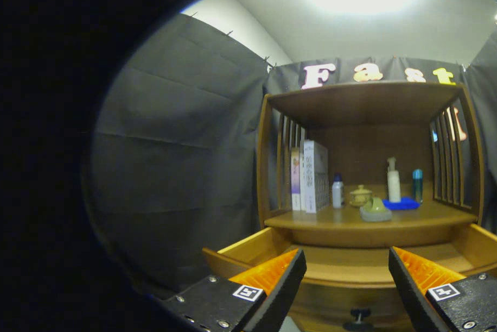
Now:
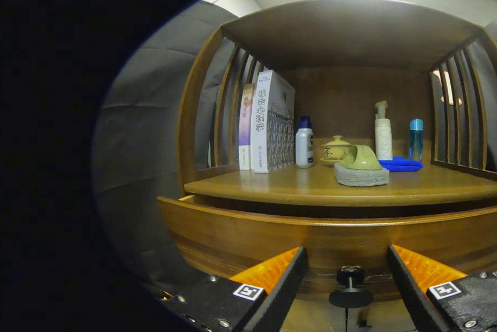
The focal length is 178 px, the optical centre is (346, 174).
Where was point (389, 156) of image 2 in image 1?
[398, 198]
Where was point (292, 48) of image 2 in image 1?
[322, 116]
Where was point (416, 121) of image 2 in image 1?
[417, 171]
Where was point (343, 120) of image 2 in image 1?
[364, 169]
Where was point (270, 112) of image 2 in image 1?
[315, 173]
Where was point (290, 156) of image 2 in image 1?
[327, 200]
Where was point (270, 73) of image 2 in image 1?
[312, 143]
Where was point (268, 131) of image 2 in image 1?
[315, 186]
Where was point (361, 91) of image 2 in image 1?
[376, 146]
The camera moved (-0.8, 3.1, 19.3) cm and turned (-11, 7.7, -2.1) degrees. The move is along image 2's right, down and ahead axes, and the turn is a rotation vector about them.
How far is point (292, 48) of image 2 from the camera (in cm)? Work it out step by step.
Match in image 1: (322, 116)
Lens distortion: too large to triangulate
Estimated depth ≈ 33.6 cm
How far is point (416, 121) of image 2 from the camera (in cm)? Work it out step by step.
Match in image 1: (417, 171)
Lens distortion: too large to triangulate
Estimated depth ≈ 40.1 cm
